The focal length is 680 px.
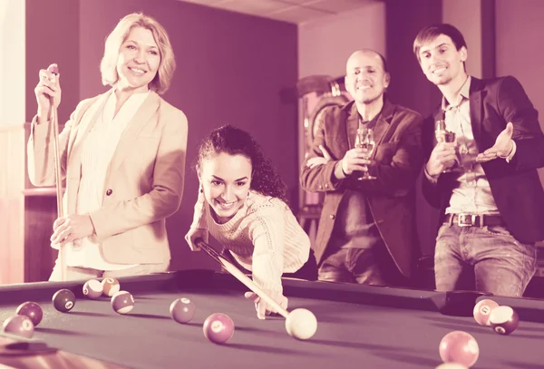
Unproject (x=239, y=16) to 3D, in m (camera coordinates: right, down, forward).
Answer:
(-0.28, -1.48, 5.95)

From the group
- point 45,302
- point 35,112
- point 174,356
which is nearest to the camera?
point 174,356

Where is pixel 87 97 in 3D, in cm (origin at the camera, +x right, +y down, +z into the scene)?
(-135, -64, 495)

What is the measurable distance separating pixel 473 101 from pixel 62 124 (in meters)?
3.00

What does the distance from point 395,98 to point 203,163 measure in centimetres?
322

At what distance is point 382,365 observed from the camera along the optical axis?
116 cm

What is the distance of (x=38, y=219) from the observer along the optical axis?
4.42m

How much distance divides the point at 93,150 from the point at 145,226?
1.07 feet

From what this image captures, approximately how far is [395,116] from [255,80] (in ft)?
10.9

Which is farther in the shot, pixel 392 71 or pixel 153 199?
pixel 392 71

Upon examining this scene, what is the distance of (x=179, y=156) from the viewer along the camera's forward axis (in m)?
2.46

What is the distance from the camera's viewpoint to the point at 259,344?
1349 millimetres

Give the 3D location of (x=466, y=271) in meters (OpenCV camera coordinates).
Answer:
(0.73, 0.32, 2.52)

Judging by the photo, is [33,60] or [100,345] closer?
[100,345]

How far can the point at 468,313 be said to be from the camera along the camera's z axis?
171 centimetres

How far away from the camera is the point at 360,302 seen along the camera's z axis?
76.7 inches

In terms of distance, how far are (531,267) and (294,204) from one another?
372cm

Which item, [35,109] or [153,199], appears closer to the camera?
[153,199]

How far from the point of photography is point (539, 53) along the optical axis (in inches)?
177

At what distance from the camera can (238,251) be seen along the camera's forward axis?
7.64 feet

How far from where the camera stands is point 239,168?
2.02 m

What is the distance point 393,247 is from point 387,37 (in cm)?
290

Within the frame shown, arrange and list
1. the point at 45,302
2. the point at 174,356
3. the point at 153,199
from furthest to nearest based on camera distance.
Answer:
1. the point at 153,199
2. the point at 45,302
3. the point at 174,356
